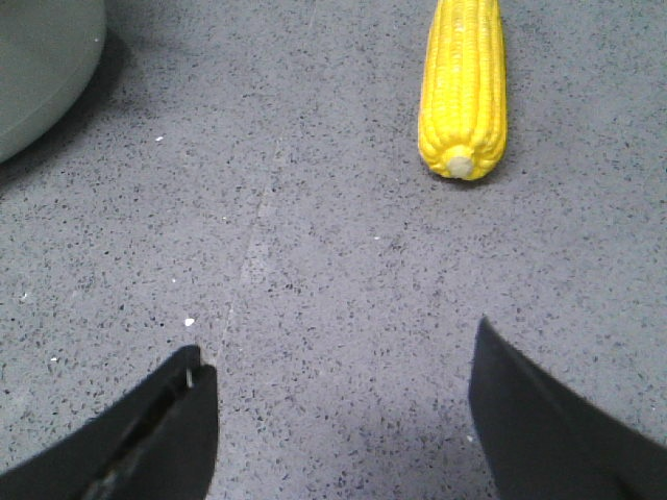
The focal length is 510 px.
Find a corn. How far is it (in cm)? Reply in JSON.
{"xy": [464, 101], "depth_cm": 28.1}
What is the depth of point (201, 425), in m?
0.105
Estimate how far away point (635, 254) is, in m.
0.281
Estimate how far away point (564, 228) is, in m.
0.291
